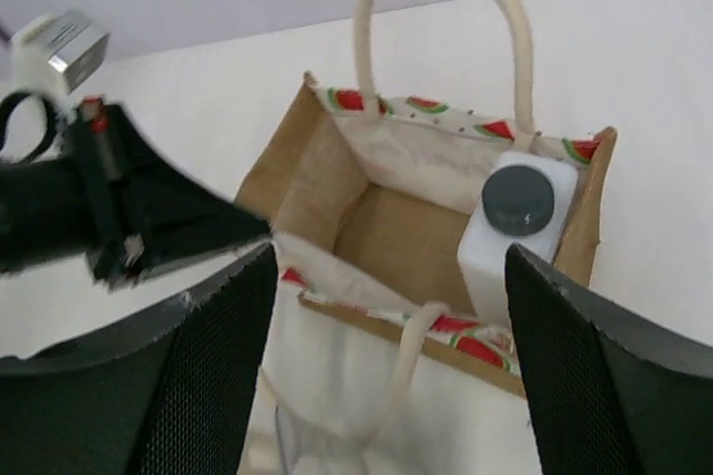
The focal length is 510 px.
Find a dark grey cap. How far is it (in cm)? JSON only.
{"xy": [518, 195], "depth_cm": 24.7}
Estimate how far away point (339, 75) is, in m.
0.580
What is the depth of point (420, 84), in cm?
54.6
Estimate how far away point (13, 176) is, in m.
0.247
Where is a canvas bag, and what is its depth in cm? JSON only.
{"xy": [366, 182], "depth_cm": 46.5}
